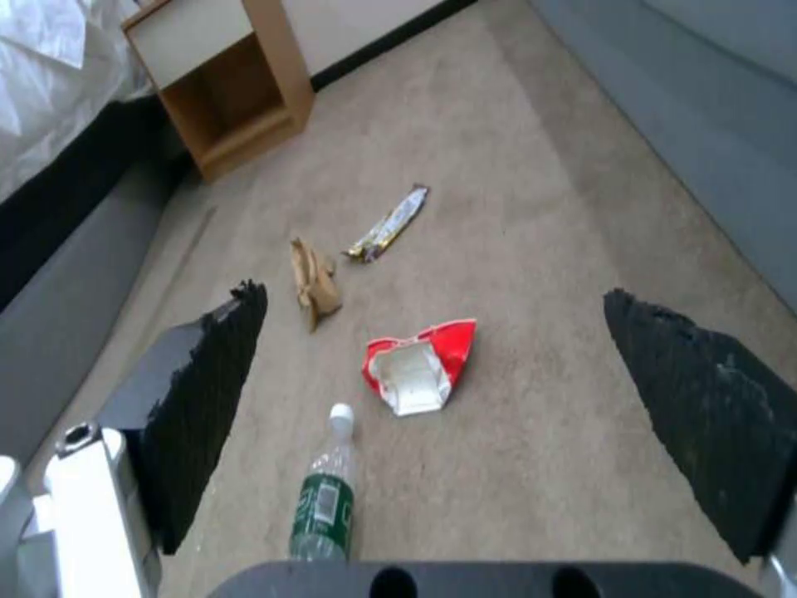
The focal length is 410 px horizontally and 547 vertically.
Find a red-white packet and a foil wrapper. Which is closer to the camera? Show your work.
Red-white packet: at (419, 370), depth ≈ 50.9 cm
Foil wrapper: at (389, 224), depth ≈ 79.1 cm
Comparison: 50.9 < 79.1
Closer to the camera: red-white packet
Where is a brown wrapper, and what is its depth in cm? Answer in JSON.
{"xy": [315, 276], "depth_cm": 73.8}
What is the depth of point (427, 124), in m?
1.03
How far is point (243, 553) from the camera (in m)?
0.50
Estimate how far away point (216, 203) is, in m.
1.32
